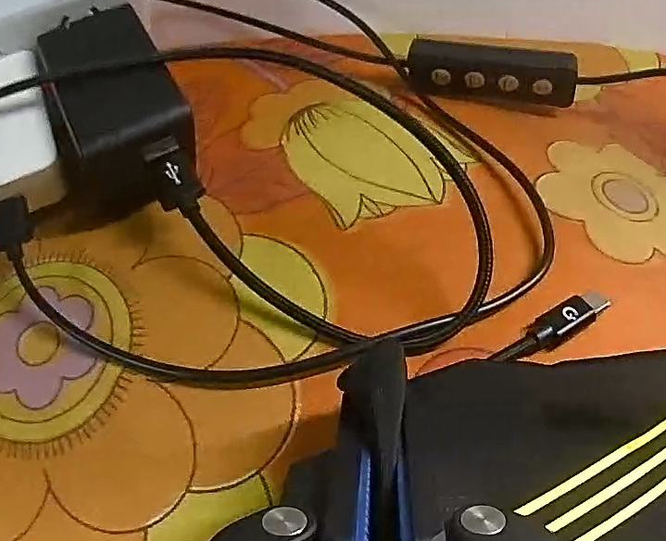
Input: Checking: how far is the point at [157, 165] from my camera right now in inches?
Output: ~6.6 inches.
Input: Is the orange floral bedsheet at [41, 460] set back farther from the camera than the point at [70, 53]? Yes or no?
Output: No.
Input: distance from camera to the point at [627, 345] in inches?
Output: ~5.9 inches.
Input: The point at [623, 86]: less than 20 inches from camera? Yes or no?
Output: Yes.
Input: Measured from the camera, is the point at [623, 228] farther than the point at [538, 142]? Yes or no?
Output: No.
